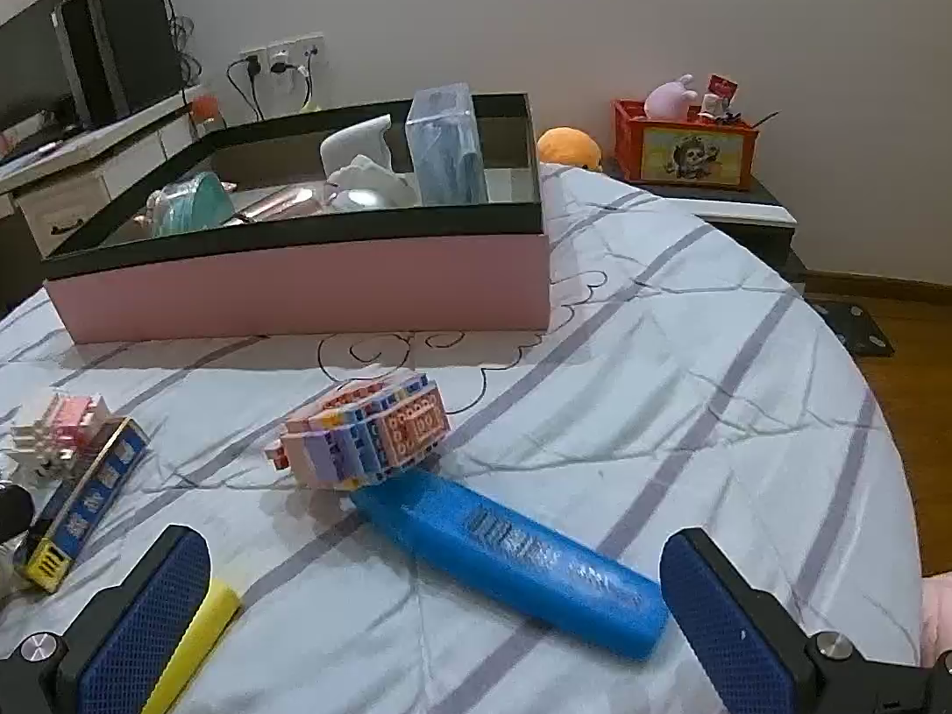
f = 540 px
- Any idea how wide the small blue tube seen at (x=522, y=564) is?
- Just about 24 millimeters.
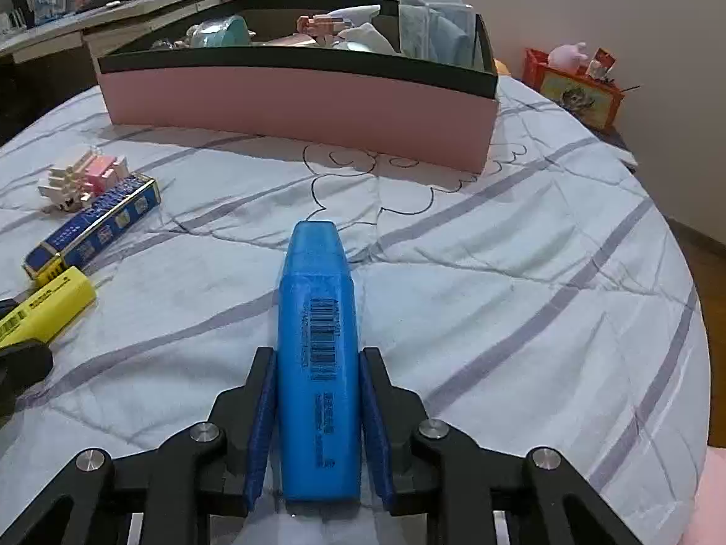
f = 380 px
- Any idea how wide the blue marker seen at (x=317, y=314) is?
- Just about 23 millimeters.
